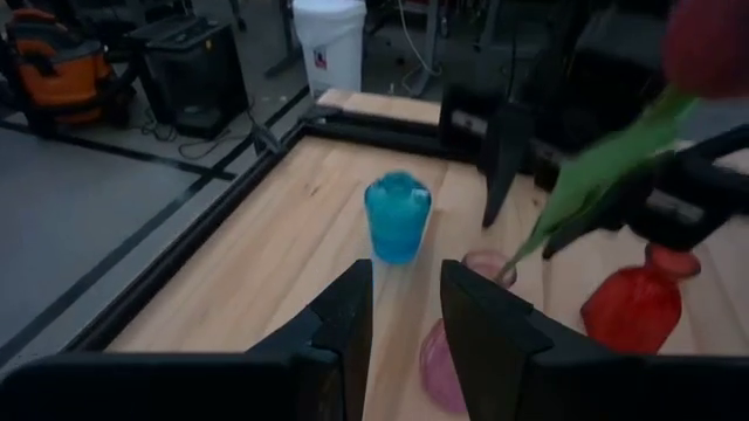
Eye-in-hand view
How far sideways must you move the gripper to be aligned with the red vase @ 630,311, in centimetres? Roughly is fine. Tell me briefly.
20 cm right, roughly.
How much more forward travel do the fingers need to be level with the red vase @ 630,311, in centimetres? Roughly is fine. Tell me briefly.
17 cm from the fingertips.
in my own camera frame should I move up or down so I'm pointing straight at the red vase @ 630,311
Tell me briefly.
Down in the wrist-cam view.
